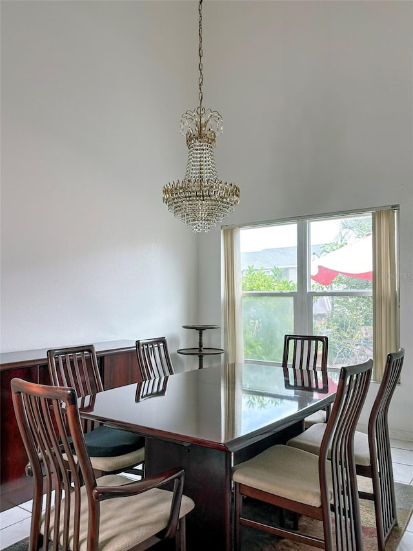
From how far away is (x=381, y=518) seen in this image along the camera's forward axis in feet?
7.35

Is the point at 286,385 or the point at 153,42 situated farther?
the point at 153,42

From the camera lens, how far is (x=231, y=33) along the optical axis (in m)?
5.26

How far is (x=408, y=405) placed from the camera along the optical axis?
3.96m

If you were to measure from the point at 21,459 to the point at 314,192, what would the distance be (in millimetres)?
3706

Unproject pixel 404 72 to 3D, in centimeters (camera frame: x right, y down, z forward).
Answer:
(193, -199, 409)

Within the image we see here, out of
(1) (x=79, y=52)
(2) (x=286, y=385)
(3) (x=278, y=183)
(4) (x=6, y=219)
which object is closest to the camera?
(2) (x=286, y=385)

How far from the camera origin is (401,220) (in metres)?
4.04

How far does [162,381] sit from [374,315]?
242cm

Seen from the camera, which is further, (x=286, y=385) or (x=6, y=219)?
(x=6, y=219)

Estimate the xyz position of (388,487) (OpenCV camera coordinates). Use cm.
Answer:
(106, 123, 244)

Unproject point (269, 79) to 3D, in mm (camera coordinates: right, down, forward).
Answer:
(744, -2320, 4957)

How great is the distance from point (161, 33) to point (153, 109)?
3.19 ft

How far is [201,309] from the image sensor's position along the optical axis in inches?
217

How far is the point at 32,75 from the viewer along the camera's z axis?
11.6 feet

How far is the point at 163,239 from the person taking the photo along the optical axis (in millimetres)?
4992

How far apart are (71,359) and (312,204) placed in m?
3.06

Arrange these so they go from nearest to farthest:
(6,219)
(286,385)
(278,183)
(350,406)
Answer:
(350,406) → (286,385) → (6,219) → (278,183)

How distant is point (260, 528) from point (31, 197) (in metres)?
2.95

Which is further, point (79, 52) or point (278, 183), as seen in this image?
point (278, 183)

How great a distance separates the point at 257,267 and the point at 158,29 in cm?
306

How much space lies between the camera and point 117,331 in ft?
14.3

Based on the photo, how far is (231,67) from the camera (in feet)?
17.3
